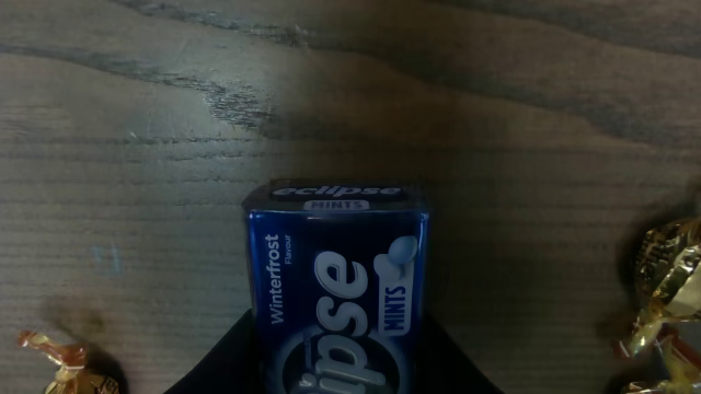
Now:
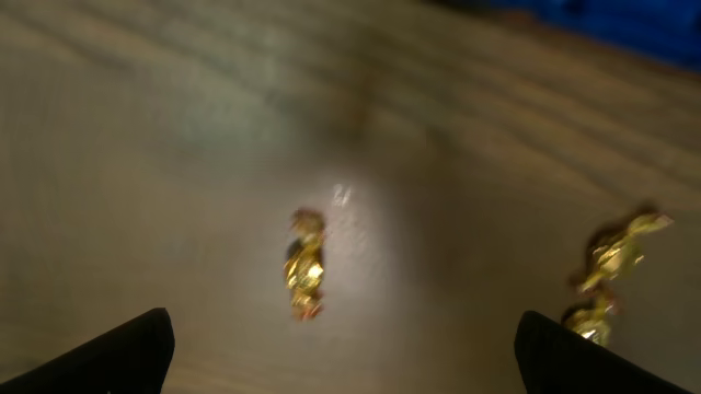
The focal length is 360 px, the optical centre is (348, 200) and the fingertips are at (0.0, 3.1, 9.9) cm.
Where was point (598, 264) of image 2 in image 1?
[655, 295]
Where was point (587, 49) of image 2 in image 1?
out of view
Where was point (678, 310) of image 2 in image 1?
out of view
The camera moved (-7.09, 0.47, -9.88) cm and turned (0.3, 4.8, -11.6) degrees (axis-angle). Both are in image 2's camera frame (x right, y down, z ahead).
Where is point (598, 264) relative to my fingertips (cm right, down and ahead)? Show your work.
In image 1: (655, 295)
Lens distortion: small
With the camera's turn undone = (655, 295) rotated by (-0.3, -4.8, 11.6) degrees = (584, 344)
Parallax in y = 344 - 264 = 80 px
Pixels from centre = 344 - 200 = 144 px
Depth = (focal length × move down - pixels from centre × move ahead) / parallax = (360 × 0.47 - 144 × (-9.88)) / 80 = (169.2 - (-1422.72)) / 80 = 1591.92 / 80 = 19.9 cm
Right of the camera ≈ 14.0 cm
Down from the camera ≈ 3.6 cm
Offset = (right, down, depth) - fingertips = (14.0, 3.6, 19.9) - (0.0, 3.1, 9.9) = (14.0, 0.5, 10.0) cm
Between the fingers? no
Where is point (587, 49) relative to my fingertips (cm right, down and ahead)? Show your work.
In image 1: out of view, so can't triangulate
Depth ≈ 17.5 cm
Right of the camera ≈ 11.8 cm
Down from the camera ≈ -7.4 cm
Offset = (right, down, depth) - fingertips = (11.8, -7.4, 17.5) - (0.0, 3.1, 9.9) = (11.8, -10.5, 7.6) cm
Between the fingers? no
